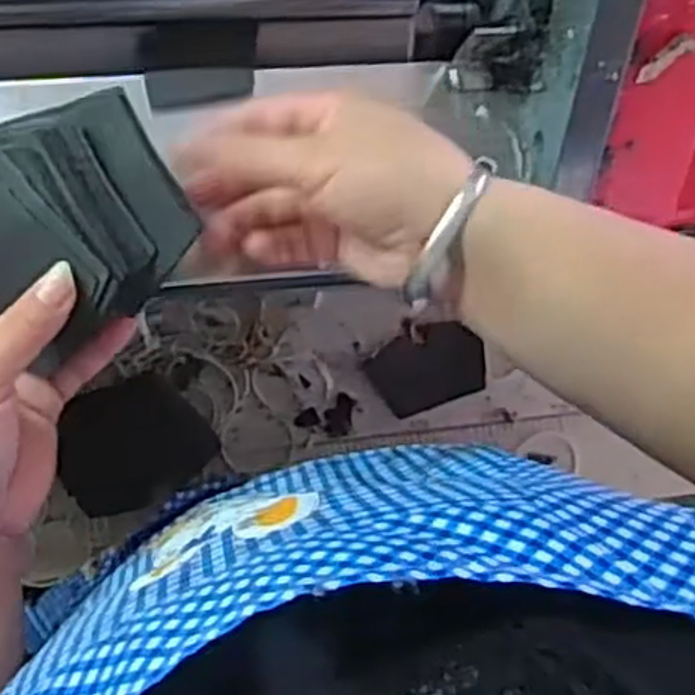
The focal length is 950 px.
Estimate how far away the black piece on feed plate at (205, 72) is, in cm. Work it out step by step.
Opposite edges: (139, 53), (255, 53)
Actual span ~ 5.6 cm
Span in pixels = 255 - 139 = 116 px
Distance = focal length * actual span / span in pixels = 950 * 5.6 / 116 = 45.9 cm
